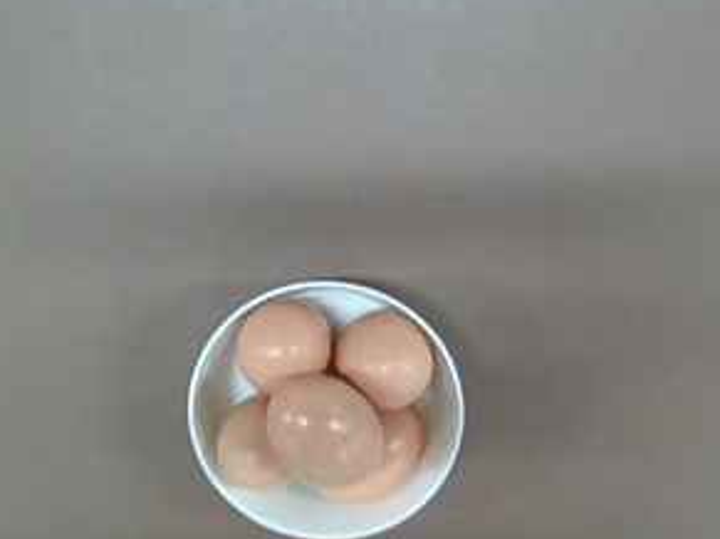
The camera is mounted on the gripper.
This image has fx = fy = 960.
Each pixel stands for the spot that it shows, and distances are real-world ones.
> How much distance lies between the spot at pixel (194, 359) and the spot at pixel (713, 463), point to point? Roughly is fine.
Close to 10 in.
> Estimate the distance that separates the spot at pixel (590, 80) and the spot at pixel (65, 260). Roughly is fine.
That's roughly 10 in.
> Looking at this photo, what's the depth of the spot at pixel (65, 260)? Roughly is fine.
Looks like 18 in.
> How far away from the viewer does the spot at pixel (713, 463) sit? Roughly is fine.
Approximately 18 in.
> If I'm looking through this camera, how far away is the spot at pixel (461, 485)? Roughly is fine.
That's 18 in.
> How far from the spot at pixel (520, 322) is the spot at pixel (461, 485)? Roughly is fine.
My estimate is 3 in.
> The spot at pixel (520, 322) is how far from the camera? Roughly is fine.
About 18 in.
